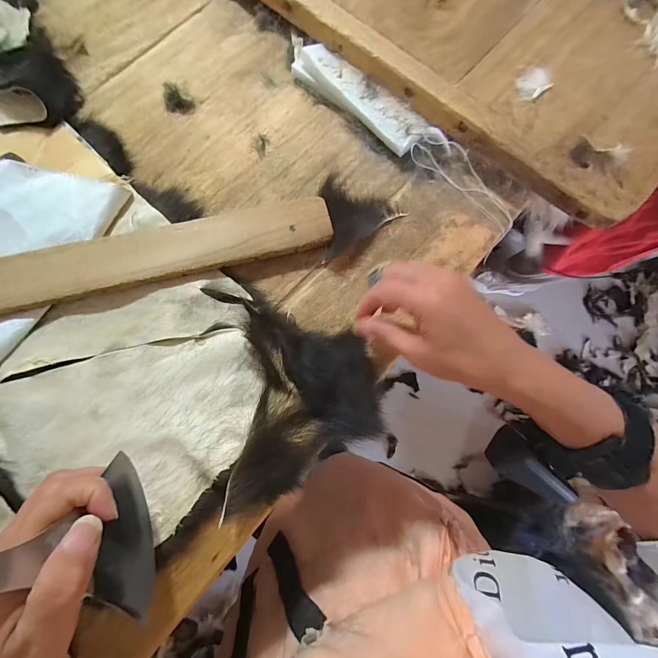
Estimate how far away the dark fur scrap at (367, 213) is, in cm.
32.8
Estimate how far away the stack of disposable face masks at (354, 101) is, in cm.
35.1
